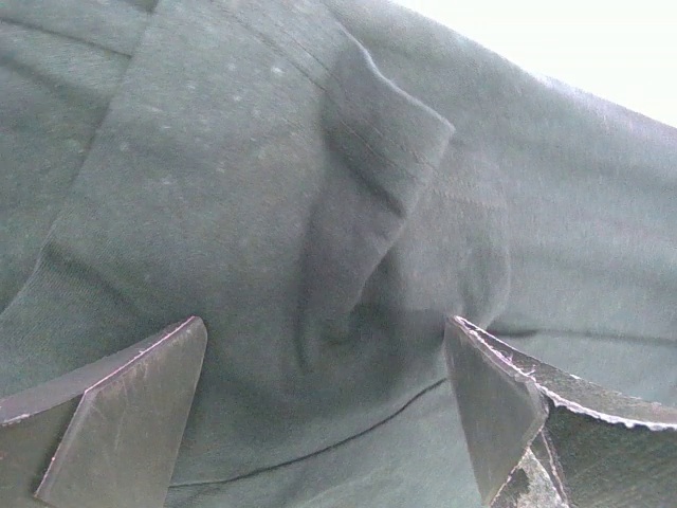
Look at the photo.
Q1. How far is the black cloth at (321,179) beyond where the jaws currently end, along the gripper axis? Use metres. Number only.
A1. 0.041

